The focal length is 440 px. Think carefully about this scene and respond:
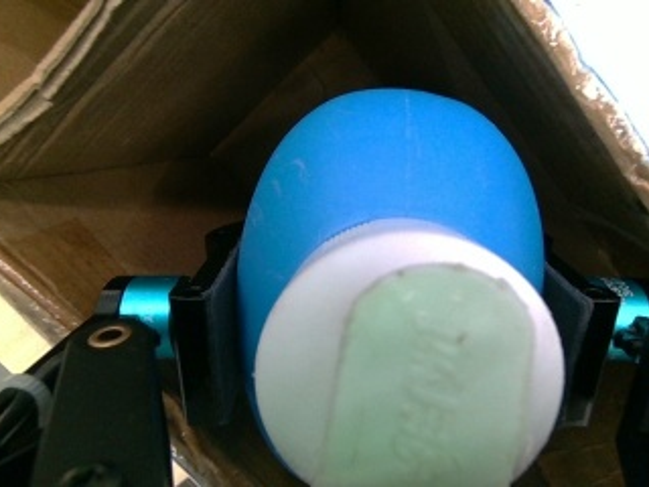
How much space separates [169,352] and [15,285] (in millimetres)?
31

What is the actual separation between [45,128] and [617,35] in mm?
250

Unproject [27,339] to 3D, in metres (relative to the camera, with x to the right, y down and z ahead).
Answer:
(-0.193, 0.063, 0.287)

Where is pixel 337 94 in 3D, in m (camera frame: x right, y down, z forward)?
(0.007, -0.076, 0.222)

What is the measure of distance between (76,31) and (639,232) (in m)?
0.105

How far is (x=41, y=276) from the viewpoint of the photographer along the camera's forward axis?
8.4 cm

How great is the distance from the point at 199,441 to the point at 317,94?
7.23 inches

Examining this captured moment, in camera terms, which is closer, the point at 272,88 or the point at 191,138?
the point at 191,138

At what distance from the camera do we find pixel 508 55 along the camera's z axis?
0.084 meters

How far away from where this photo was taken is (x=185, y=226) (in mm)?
157

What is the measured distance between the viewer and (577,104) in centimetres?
6.8

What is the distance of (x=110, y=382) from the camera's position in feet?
0.201

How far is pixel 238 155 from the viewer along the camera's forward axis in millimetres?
232

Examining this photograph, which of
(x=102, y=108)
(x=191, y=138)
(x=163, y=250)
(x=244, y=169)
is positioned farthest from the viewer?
(x=244, y=169)

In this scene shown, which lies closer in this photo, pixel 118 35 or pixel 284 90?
pixel 118 35

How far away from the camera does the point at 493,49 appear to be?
8.9 centimetres

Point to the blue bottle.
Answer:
[392, 203]

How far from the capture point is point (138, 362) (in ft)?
0.214
